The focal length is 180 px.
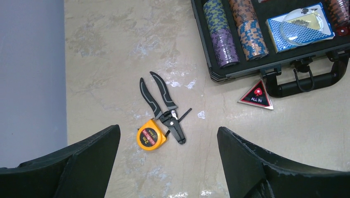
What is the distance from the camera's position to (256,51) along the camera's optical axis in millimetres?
310

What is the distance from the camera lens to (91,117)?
436 mm

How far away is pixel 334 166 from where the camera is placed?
1.054 feet

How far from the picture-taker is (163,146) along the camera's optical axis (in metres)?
0.390

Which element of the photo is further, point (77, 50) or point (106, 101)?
point (77, 50)

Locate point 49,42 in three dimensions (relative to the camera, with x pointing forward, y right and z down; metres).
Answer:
(0.461, -0.333, -0.150)

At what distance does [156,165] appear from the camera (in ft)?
1.269

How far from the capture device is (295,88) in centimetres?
33.3

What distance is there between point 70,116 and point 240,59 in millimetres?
421

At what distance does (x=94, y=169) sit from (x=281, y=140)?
1.154ft

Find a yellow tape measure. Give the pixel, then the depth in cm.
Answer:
(150, 138), 37.7 cm

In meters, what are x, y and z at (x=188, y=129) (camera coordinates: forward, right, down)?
(0.384, 0.025, 0.064)

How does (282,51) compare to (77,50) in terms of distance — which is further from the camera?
(77,50)

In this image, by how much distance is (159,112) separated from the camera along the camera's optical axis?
392mm

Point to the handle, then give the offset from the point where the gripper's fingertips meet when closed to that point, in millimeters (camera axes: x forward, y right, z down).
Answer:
(305, 80), offset (182, 247, -60)

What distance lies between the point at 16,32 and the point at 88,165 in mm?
455

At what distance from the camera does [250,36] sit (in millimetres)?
317

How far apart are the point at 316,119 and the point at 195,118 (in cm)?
23.3

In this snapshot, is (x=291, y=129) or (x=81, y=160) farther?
(x=291, y=129)
